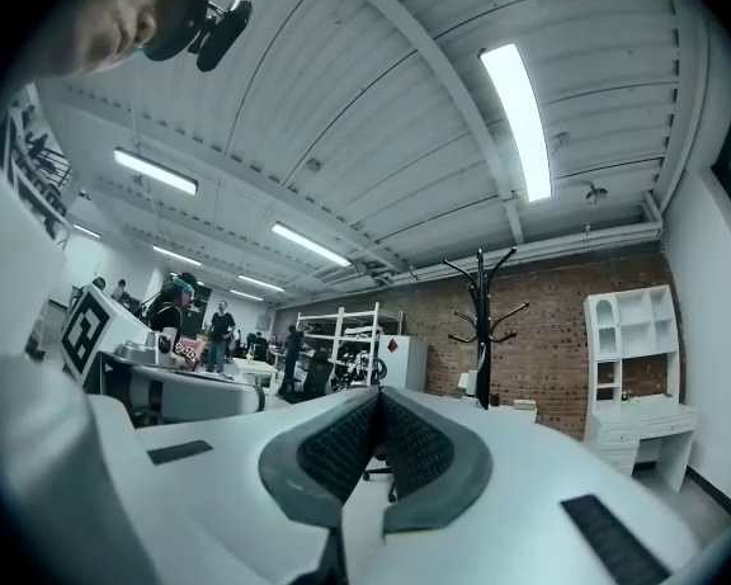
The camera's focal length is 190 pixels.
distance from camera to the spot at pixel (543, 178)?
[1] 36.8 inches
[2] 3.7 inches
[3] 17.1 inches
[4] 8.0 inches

[1]

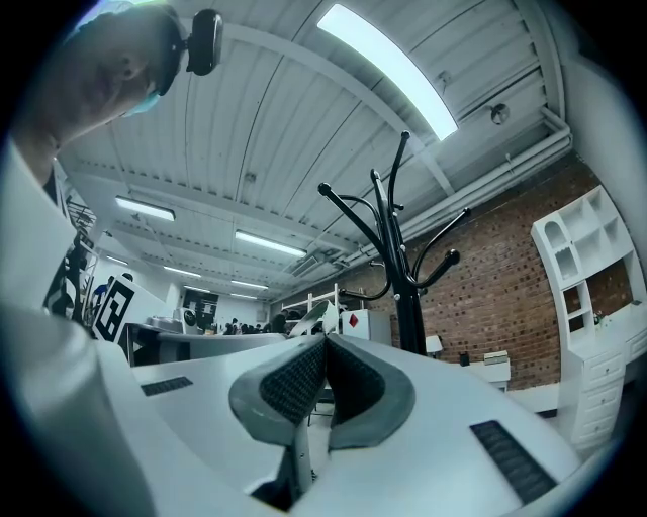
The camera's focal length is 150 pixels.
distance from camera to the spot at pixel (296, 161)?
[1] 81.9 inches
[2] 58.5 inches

[2]

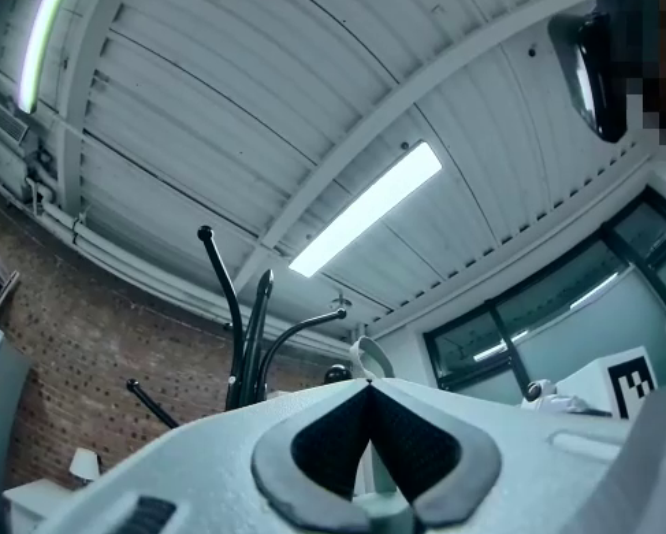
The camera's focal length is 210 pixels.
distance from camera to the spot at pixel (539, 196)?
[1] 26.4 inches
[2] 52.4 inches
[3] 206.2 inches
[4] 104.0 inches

[2]

